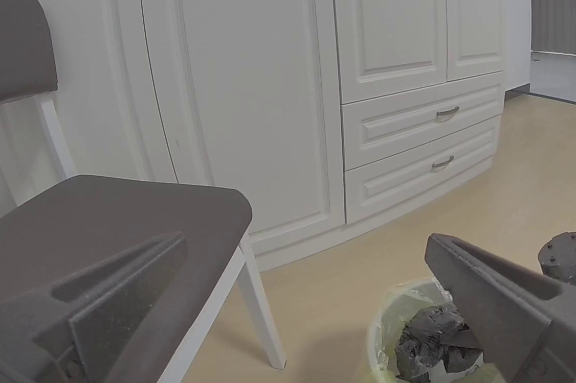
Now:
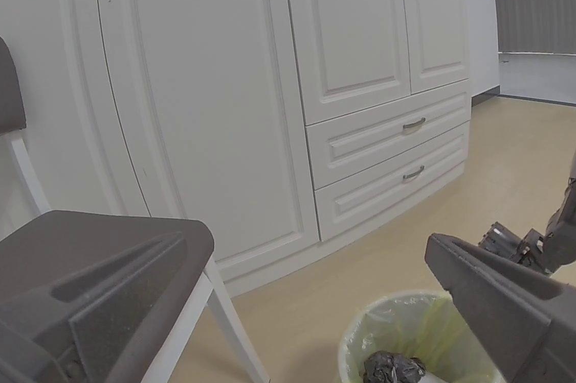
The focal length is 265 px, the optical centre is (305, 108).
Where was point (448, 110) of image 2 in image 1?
[481, 101]
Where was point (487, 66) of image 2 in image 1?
[519, 62]
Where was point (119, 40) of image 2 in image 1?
[158, 5]
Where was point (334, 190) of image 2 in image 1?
[363, 173]
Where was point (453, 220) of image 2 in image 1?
[476, 214]
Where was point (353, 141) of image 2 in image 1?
[387, 124]
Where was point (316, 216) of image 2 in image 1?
[343, 198]
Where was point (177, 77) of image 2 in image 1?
[215, 46]
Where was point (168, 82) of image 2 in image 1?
[206, 50]
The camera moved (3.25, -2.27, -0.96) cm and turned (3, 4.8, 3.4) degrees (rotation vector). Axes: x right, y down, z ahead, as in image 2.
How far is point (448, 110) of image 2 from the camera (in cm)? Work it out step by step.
Match in image 1: (481, 101)
Lens distortion: too large to triangulate
Estimated depth ≈ 95.3 cm
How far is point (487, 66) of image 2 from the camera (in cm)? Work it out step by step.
Match in image 1: (519, 62)
Lens distortion: too large to triangulate
Estimated depth ≈ 211.7 cm
